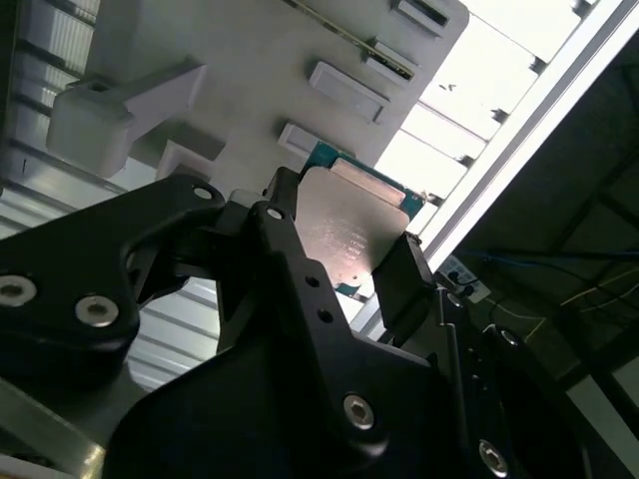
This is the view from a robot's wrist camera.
distance the point at (182, 93) and the grey plastic fixture near (251, 60)
Answer:
5.4 centimeters
distance the point at (86, 260) and the cpu near (349, 235)
Answer:
9.3 centimeters
distance the point at (518, 281) and the point at (344, 195)
Answer:
139.3 centimeters
distance the point at (495, 258) and the point at (163, 232)
Answer:
132.8 centimeters
Depth-wise, which is further back, the cpu near (349, 235) or the grey plastic fixture near (251, 60)?
Answer:
the grey plastic fixture
Does the point at (163, 232) lie farther from the camera than the point at (495, 258)? Write 1 for yes and 0 for no.
Answer:
0
